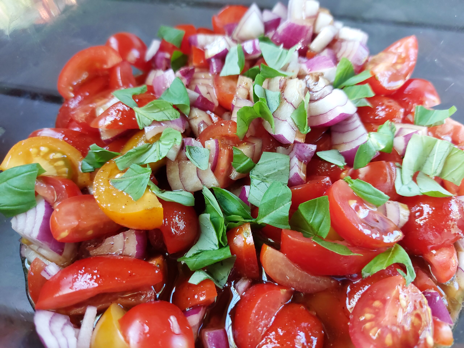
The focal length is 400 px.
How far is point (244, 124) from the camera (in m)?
0.149
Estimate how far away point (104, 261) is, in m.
0.139
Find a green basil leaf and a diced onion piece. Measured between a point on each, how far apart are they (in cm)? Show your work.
Green basil leaf: at (150, 150), depth ≈ 14.8 cm
Diced onion piece: at (348, 137), depth ≈ 15.7 cm
Offset in the image plane ≈ 7.7 cm
Depth offset = 15.7 - 14.8 = 0.9 cm
Total distance = sqrt(offset in the image plane^2 + depth offset^2) = sqrt(7.7^2 + 0.9^2) = 7.8 cm
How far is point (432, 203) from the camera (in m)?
0.144
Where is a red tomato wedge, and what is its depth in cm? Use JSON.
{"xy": [96, 280], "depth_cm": 13.4}
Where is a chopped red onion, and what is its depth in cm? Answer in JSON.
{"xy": [38, 226], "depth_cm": 14.5}
